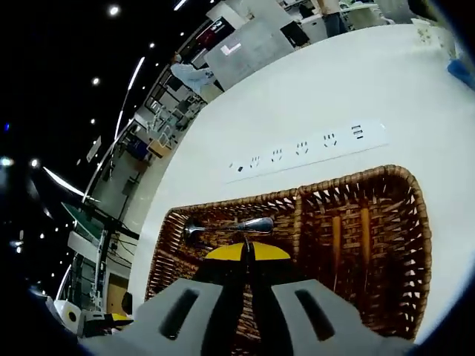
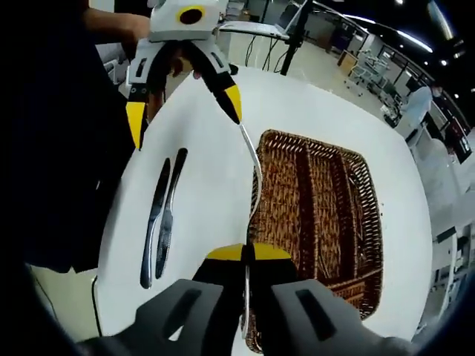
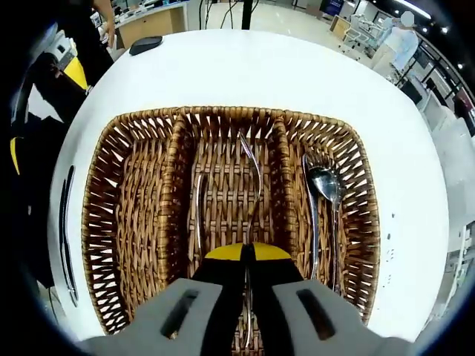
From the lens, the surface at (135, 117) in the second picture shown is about 0.4 ft away.
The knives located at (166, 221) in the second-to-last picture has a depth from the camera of 0.7 ft.
